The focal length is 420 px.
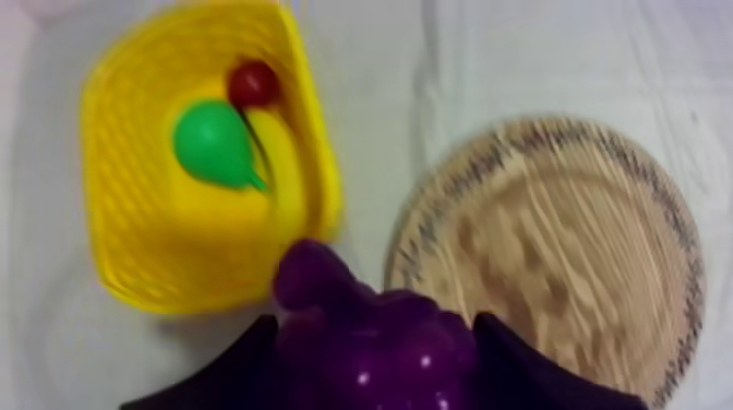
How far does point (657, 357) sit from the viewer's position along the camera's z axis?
1.044ft

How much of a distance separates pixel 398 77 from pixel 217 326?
301 mm

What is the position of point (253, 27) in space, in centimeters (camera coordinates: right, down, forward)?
(-9.9, -15.8, 33.6)

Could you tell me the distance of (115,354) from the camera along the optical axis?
0.383m

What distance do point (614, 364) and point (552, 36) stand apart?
0.338 meters

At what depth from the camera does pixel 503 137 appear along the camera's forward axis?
1.239 feet

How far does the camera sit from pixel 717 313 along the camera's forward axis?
31.3cm

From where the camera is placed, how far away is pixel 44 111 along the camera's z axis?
450mm

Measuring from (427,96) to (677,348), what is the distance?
362mm

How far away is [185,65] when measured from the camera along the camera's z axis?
0.361 metres

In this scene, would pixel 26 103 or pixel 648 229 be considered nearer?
pixel 648 229

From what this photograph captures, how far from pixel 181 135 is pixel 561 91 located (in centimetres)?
36.7

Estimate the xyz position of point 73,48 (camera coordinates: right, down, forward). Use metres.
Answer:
(-0.417, -0.228, 0.463)

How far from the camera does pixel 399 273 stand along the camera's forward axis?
0.371 metres

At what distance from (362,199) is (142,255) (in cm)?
20.3

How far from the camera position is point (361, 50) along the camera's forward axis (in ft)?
1.347

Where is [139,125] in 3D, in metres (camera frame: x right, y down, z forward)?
(-0.215, -0.078, 0.353)

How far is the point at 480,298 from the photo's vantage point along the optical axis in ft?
1.173

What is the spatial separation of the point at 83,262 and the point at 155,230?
0.514 ft

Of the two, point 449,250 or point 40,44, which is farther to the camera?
point 40,44
